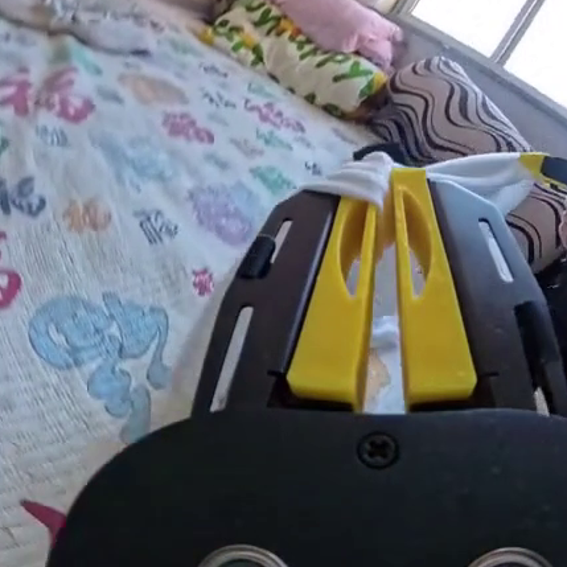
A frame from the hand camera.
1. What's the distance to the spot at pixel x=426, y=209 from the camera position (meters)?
0.095 meters
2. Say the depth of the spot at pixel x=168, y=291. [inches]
17.1 inches
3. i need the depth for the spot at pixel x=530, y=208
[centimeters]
92.6 centimeters
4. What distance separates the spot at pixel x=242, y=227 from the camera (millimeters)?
571 millimeters
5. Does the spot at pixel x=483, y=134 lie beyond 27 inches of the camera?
yes
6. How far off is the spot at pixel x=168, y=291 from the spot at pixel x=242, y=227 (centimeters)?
18.0 centimeters
